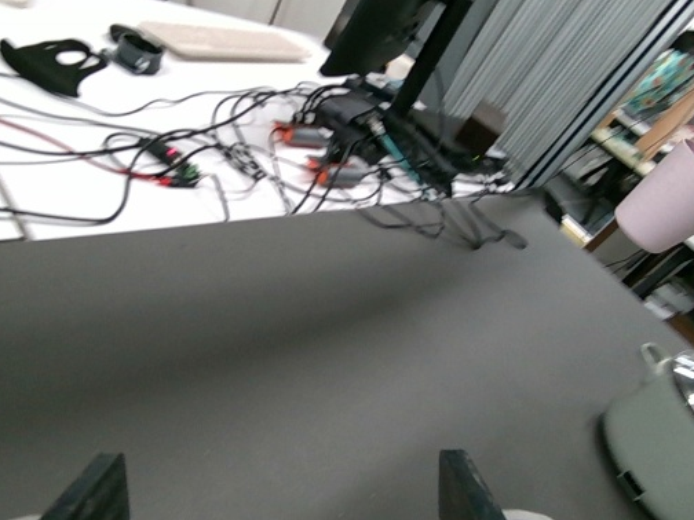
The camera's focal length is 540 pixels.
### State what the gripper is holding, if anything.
The gripper isn't holding anything.

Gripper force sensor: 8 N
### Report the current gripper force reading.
8 N

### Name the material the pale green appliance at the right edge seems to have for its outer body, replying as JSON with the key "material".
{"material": "plastic"}

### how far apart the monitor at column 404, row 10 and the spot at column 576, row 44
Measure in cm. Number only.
161.6

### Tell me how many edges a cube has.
A cube has 12 edges.

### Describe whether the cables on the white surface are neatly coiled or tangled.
Tangled

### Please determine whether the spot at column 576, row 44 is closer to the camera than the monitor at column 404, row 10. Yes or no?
No.

